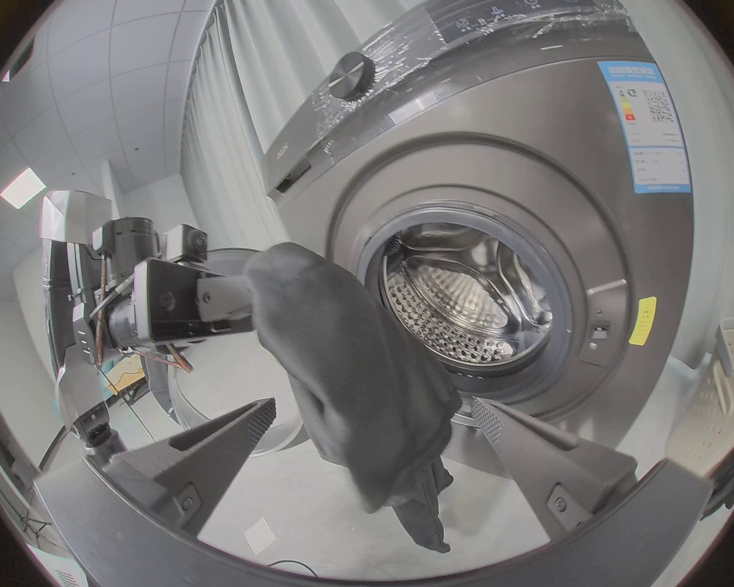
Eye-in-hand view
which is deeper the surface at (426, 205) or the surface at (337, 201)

The surface at (337, 201)

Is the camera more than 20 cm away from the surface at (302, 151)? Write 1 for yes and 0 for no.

1

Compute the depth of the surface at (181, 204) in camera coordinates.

~279.9 cm

